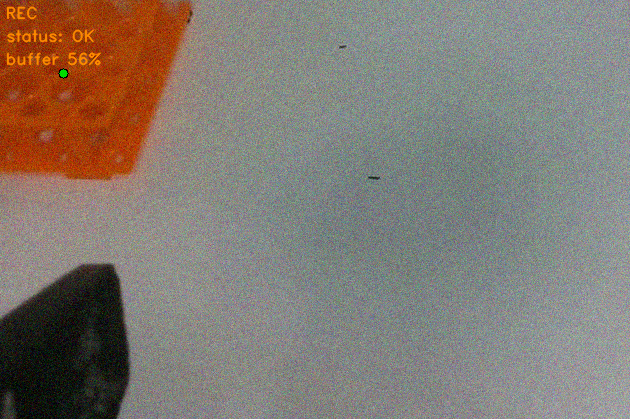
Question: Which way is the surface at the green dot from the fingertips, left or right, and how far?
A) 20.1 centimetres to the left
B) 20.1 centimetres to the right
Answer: A) 20.1 centimetres to the left

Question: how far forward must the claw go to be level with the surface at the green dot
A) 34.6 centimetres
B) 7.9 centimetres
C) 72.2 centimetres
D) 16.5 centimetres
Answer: A) 34.6 centimetres

